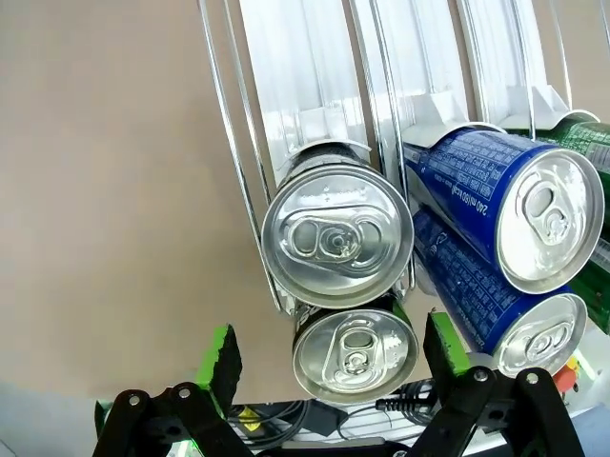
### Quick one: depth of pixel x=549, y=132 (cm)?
15.9

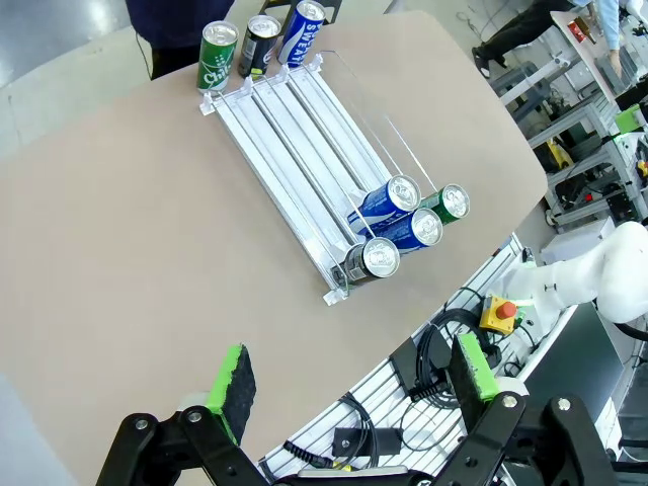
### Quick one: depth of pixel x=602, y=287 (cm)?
58.2

